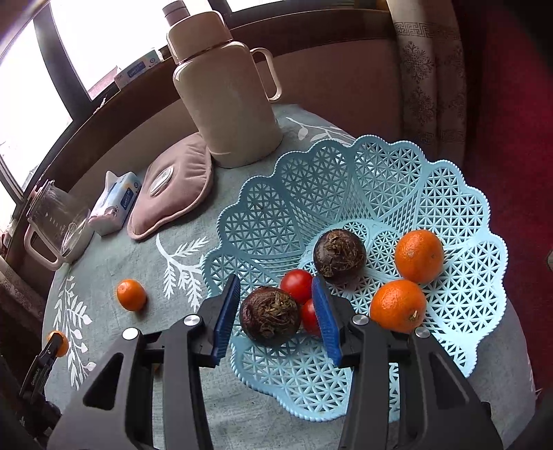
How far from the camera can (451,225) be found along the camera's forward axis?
128 mm

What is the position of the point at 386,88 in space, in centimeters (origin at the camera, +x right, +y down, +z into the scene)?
(39.7, -48.9, 55.6)

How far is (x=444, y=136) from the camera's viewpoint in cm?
53.8

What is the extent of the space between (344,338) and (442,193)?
0.494 ft

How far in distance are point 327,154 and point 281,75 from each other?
1.408ft

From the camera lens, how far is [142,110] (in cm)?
39.6

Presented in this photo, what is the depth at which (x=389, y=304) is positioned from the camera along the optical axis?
0.108m

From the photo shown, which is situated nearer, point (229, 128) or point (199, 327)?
point (199, 327)

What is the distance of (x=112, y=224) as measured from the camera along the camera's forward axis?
31.9cm

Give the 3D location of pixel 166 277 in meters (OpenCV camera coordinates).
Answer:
(-0.125, 0.058, 0.221)

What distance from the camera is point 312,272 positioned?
17.5 cm

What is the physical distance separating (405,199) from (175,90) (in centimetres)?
53.0

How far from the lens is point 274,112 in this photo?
0.413 metres

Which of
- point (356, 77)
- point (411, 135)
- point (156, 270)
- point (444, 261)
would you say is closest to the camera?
point (444, 261)

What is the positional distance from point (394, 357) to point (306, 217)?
0.500ft

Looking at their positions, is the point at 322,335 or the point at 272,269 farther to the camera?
the point at 272,269

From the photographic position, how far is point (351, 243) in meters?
0.151

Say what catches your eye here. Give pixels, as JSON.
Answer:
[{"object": "blue basket", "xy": [466, 214]}]
